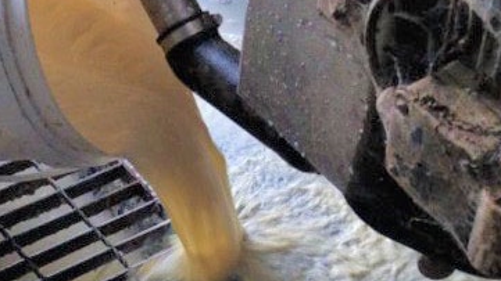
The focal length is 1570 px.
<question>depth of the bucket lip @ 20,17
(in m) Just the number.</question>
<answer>1.62</answer>
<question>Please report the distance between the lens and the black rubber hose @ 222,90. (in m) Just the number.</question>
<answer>1.66</answer>
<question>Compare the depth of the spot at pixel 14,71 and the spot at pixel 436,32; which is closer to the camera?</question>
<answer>spot at pixel 436,32</answer>
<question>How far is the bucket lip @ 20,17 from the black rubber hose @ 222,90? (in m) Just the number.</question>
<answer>0.23</answer>
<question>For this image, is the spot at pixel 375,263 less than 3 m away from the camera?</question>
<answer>Yes.</answer>
